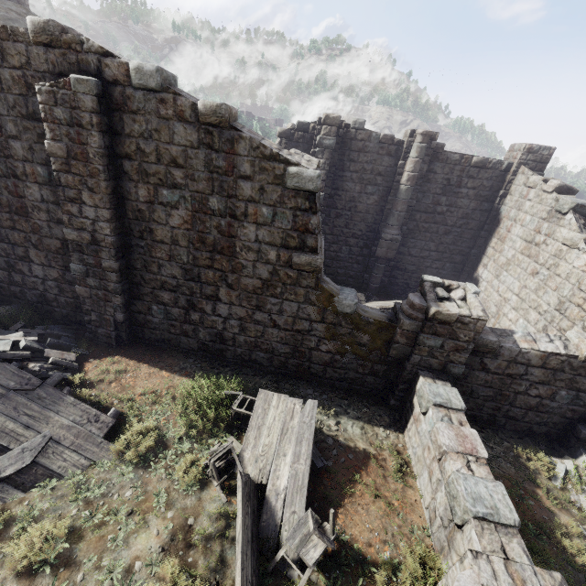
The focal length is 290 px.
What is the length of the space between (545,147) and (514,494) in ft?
45.8

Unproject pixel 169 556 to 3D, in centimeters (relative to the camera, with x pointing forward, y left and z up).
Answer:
(462, 194, -415)

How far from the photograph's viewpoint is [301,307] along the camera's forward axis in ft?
25.8

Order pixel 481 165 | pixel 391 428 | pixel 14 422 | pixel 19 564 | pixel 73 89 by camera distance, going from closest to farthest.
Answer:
pixel 19 564 → pixel 14 422 → pixel 73 89 → pixel 391 428 → pixel 481 165

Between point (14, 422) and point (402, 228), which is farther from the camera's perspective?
point (402, 228)

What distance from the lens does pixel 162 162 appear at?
6734mm

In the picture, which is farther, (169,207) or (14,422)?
(169,207)

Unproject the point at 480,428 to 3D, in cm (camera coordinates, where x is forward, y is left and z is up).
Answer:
(845, -540, -390)

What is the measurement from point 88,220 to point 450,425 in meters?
9.50

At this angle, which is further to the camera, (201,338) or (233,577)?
(201,338)

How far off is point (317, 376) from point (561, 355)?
623 cm

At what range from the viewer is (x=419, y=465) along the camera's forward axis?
652 centimetres

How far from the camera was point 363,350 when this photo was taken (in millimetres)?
8156

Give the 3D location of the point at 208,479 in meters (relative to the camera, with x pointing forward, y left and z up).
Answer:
(5.80, 1.68, -3.69)

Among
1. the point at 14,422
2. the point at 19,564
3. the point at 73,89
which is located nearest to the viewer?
the point at 19,564

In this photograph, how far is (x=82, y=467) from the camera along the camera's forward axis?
5.57 meters

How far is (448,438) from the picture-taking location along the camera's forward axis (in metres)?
5.74

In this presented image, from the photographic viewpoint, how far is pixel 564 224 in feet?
33.1

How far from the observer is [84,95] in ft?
19.6

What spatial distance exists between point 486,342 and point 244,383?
6380 millimetres

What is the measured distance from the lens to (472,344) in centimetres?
718

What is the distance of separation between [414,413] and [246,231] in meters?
6.16

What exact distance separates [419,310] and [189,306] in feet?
20.4
